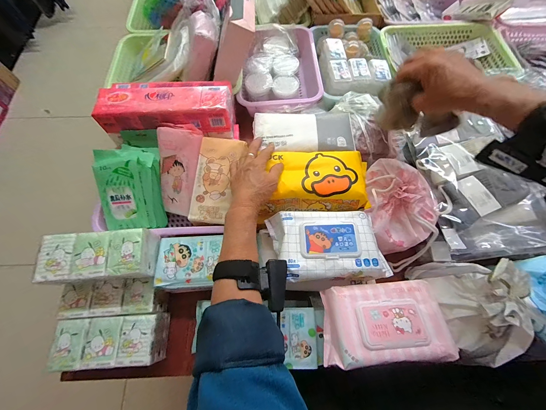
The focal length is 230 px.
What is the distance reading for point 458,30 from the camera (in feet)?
2.30

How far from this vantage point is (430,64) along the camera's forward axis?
31.5 cm

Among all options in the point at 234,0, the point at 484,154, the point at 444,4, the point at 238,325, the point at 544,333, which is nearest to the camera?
the point at 238,325

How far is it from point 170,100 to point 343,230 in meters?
0.42

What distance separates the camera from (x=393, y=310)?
13.30 inches

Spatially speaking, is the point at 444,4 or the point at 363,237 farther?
the point at 444,4

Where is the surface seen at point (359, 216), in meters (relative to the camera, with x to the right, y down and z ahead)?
(0.147, 0.020, 0.395)

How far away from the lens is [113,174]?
427 mm

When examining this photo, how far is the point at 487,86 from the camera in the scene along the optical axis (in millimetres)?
289

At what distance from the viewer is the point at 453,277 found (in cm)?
38.2

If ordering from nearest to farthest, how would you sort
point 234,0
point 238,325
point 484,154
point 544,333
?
point 238,325, point 484,154, point 544,333, point 234,0

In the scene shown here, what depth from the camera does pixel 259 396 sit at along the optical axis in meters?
0.22

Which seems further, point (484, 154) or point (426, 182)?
point (426, 182)

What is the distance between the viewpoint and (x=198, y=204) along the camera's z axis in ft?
1.49

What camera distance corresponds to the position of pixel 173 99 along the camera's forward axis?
0.48m

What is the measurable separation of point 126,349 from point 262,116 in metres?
0.48

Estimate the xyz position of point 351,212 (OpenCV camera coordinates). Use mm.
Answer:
(135, 13, 398)

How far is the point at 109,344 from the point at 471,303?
570 millimetres

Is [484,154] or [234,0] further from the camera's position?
[234,0]

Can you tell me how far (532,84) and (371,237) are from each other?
64.1 cm

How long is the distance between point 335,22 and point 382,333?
2.611 ft

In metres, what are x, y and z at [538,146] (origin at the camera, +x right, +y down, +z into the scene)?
(0.302, -0.066, 0.264)

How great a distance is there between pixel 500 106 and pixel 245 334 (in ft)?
1.31
